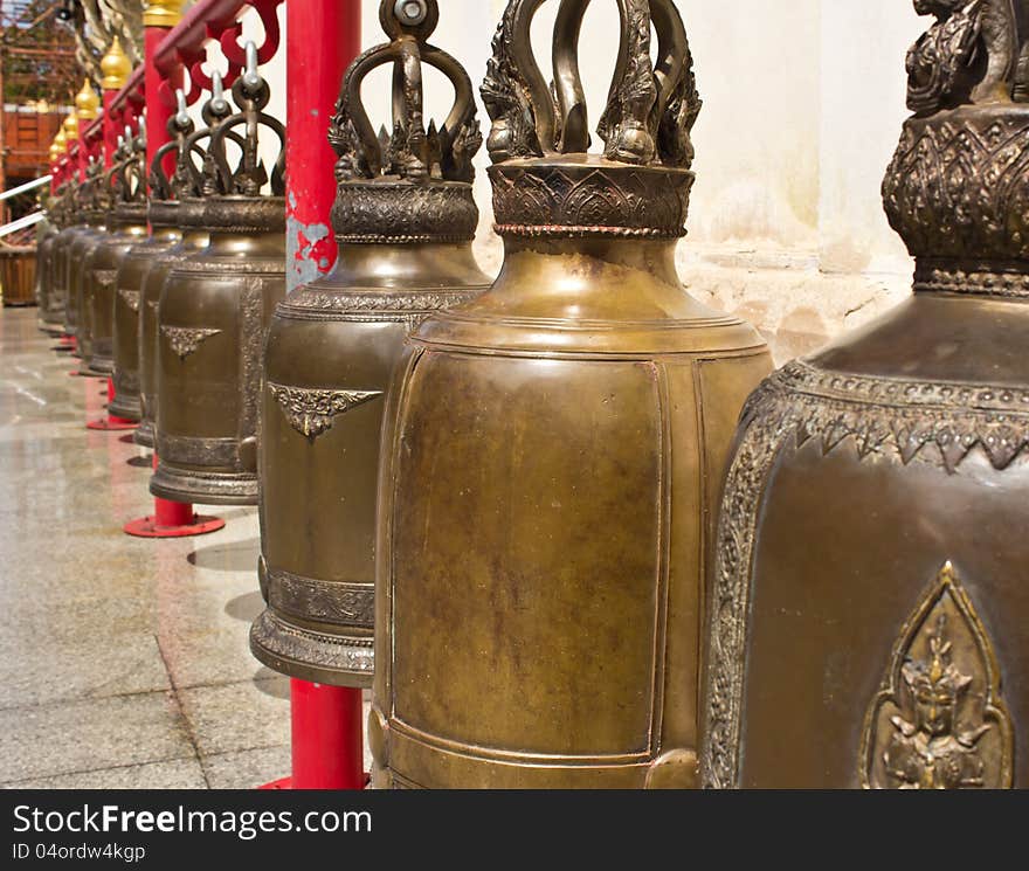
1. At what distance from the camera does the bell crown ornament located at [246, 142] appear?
11.3 feet
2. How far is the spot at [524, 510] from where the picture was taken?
7.3 feet
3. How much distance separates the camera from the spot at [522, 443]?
7.3 feet
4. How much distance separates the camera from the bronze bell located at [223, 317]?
11.3 feet
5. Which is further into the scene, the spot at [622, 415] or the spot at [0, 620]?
the spot at [0, 620]
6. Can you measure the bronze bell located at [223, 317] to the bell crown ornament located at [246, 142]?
0.9 feet
